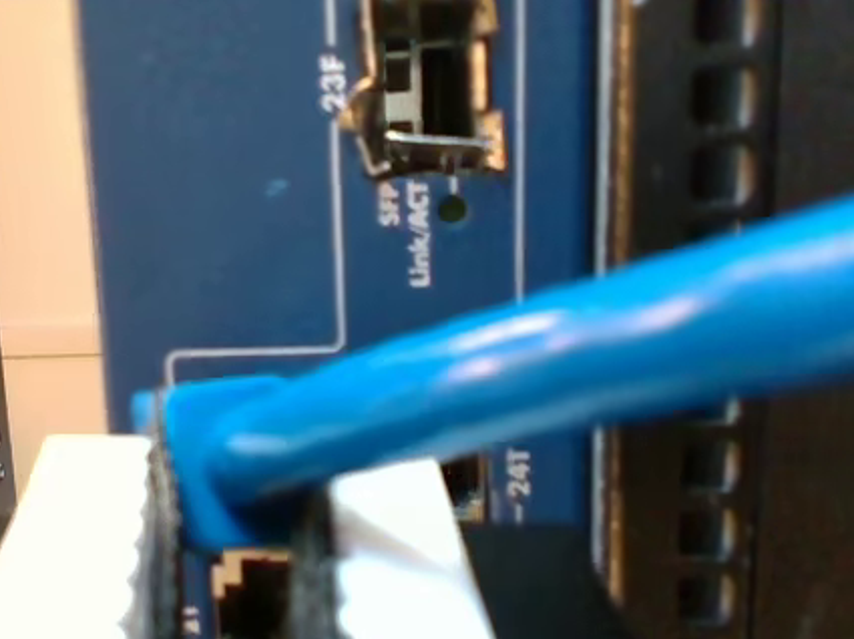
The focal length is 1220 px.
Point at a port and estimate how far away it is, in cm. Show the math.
Pixel: (422, 113)
Opposite edges: (358, 86), (491, 79)
Apparent size = √((491 − 358)² + (86 − 79)²) = 133 px
True size ≈ 1.2 cm
Depth = focal length × true size ÷ apparent size = 1220 × 1.2 ÷ 133 = 11.0 cm
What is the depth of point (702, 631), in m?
0.109
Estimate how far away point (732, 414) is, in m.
0.107
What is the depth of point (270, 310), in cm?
11.6
